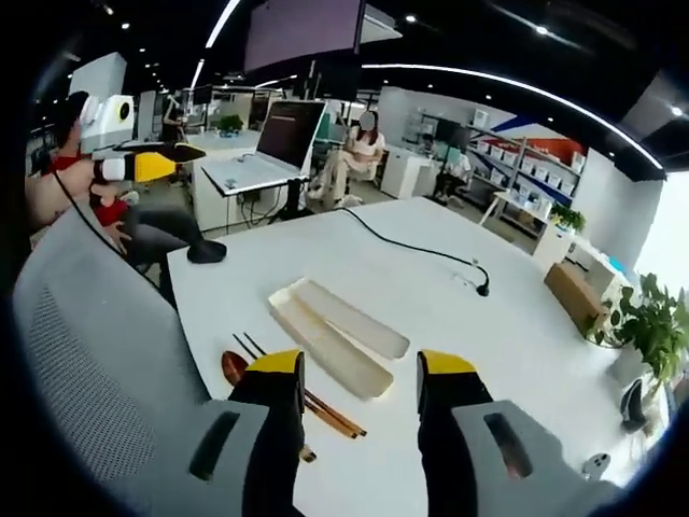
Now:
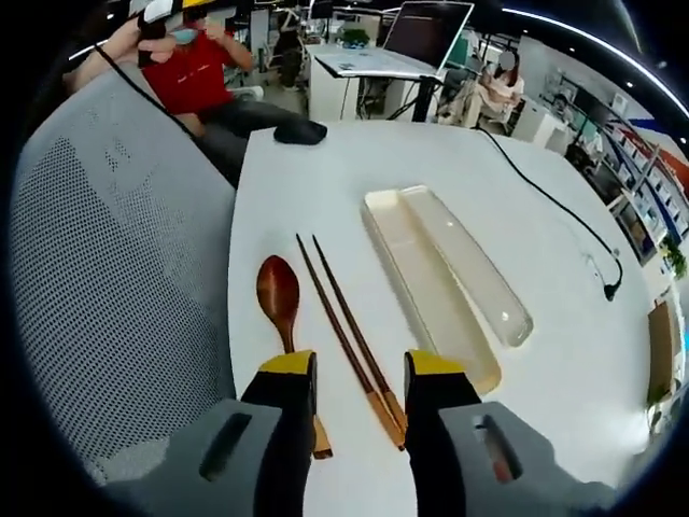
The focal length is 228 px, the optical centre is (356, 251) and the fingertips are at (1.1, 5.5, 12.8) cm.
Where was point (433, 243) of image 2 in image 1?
[320, 317]
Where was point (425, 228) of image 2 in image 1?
[312, 308]
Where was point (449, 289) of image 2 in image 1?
[342, 342]
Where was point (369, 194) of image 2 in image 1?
[270, 296]
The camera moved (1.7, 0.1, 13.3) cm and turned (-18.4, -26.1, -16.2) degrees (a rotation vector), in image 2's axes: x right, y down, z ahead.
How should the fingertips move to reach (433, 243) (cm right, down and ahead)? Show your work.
Same point in image 1: (320, 317)
Lens distortion: too large to triangulate
Estimated depth ≈ 23.8 cm
Right of the camera ≈ 8.4 cm
Down from the camera ≈ -0.8 cm
Offset = (right, down, depth) − fingertips = (8.4, -0.8, 23.8) − (1.1, 5.5, 12.8) = (7.3, -6.3, 11.0) cm
If I closed now, would that point be between the fingertips? no
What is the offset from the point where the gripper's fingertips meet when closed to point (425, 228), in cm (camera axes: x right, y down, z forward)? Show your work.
Same point in image 1: (312, 308)
Lens distortion: too large to triangulate
Estimated depth ≈ 24.7 cm
Right of the camera ≈ 7.8 cm
Down from the camera ≈ -2.5 cm
Offset = (right, down, depth) − fingertips = (7.8, -2.5, 24.7) − (1.1, 5.5, 12.8) = (6.7, -8.0, 11.9) cm
If I closed now, would that point be between the fingertips? no
